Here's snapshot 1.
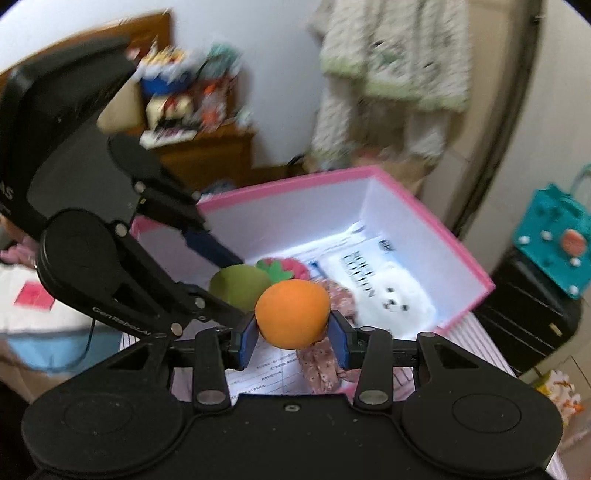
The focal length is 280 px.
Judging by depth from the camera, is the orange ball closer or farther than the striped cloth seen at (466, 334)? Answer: Closer.
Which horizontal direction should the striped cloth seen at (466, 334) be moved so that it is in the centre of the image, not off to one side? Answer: Left.
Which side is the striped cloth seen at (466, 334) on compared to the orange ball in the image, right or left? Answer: Right.
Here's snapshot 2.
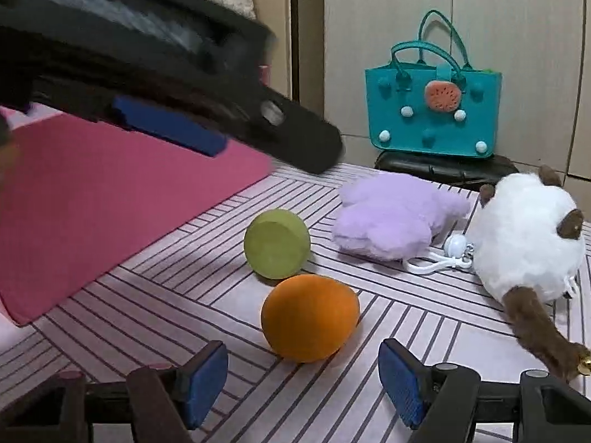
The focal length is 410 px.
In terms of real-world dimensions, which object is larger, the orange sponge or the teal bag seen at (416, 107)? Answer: The teal bag.
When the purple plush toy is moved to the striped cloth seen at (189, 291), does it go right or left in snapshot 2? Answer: Left.
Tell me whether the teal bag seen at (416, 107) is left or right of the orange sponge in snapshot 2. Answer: Right.
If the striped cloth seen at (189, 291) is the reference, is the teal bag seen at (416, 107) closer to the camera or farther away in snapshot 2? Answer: Farther.
